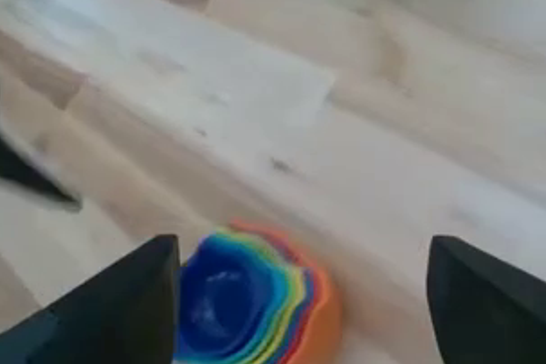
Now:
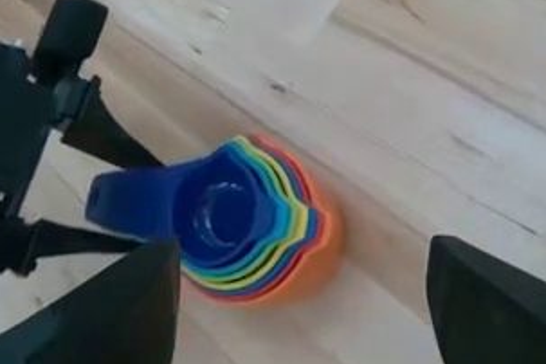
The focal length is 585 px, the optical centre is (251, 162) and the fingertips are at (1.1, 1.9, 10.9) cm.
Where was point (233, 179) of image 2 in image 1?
[231, 266]
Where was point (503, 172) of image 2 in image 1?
[500, 242]
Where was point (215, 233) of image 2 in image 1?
[218, 322]
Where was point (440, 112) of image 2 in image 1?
[436, 185]
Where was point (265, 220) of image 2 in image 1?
[264, 298]
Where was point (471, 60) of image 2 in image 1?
[461, 134]
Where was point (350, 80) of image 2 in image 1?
[348, 156]
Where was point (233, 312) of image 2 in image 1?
out of view
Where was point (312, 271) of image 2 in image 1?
[319, 342]
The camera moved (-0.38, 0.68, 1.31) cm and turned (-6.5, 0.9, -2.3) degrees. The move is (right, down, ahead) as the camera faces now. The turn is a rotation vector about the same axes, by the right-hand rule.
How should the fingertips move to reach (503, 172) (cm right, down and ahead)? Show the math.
Same point in image 1: (500, 242)
Lens distortion: small
Corrected for the turn = (500, 242) rotated by (6.5, -0.9, 2.3) degrees = (485, 184)
Disparity in x = 485 − 503 = -18 px
Pixels from centre = 485 − 251 = 234 px
Depth = (focal length × move right − pixels from centre × move ahead) / disparity = (585 × (-0.38) − 234 × 1.31) / (-18) = (-222.3 − 306.54) / (-18) = -528.84 / (-18) = 29.4 cm
Right of the camera = (x − centre x) × depth / focal length = (503 − 251) × 29.4 / 585 = 12.7 cm
Down from the camera = (y − centre y) × depth / focal length = (172 − 162) × 29.4 / 585 = 0.5 cm
From the fingertips = (right, down, depth) − fingertips = (12.7, 0.5, 29.4) − (1.1, 1.9, 10.9) = (11.6, -1.4, 18.5) cm
Is that point where the fingertips would close? no
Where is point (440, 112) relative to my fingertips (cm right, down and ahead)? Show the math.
Same point in image 1: (436, 185)
Lens distortion: small
Corrected for the turn = (436, 185) rotated by (6.5, -0.9, 2.3) degrees = (426, 126)
Disparity in x = 426 − 440 = -14 px
Pixels from centre = 426 − 251 = 175 px
Depth = (focal length × move right − pixels from centre × move ahead) / disparity = (585 × (-0.38) − 175 × 1.31) / (-14) = (-222.3 − 229.25) / (-14) = -451.55 / (-14) = 32.3 cm
Right of the camera = (x − centre x) × depth / focal length = (440 − 251) × 32.3 / 585 = 10.4 cm
Down from the camera = (y − centre y) × depth / focal length = (112 − 162) × 32.3 / 585 = -2.8 cm
From the fingertips = (right, down, depth) − fingertips = (10.4, -2.8, 32.3) − (1.1, 1.9, 10.9) = (9.3, -4.7, 21.4) cm
Is that point where the fingertips would close? no
